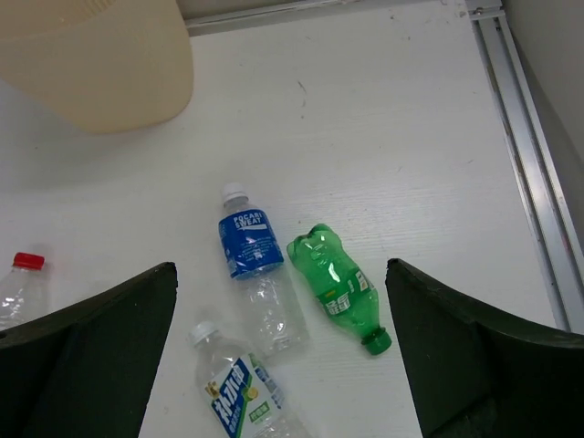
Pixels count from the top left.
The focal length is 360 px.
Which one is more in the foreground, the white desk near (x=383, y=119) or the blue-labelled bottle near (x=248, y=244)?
Going with the blue-labelled bottle.
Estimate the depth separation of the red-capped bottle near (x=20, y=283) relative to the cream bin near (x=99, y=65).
Around 0.061 m, I think.
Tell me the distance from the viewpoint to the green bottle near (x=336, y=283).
Looks like 0.392 m.
